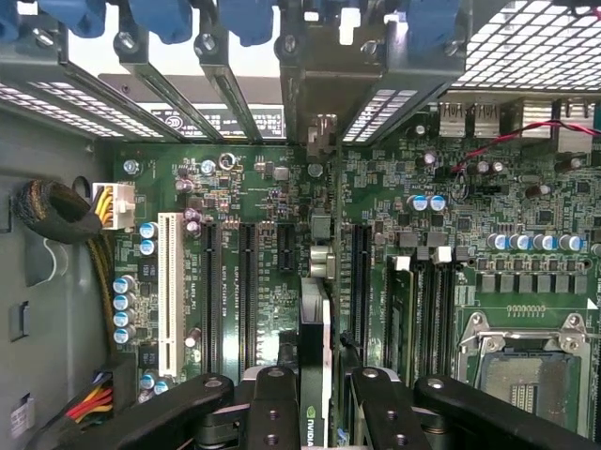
Question: Which has more distance from the camera: the green motherboard at (244, 187) or the surface at (22, 113)?
Answer: green motherboard at (244, 187)

Question: How distant is the processor socket at (526, 371) from the green motherboard at (244, 187), in meters? Leave out the unit.
Answer: 0.189

Question: How far does the processor socket at (526, 371) lie from the point of view of this shot, in meters? Leave out the unit.
Answer: 0.207

Question: Is it the case that the surface at (23, 342) lies farther from the camera than the surface at (220, 356)? True or false?
Answer: False

Question: Which is the far one, the surface at (146, 216) or the surface at (290, 401)?
Answer: surface at (146, 216)

Question: Give me the range from the camera to the surface at (489, 324). Give it in meters. Leave out the unit.
Answer: 0.207

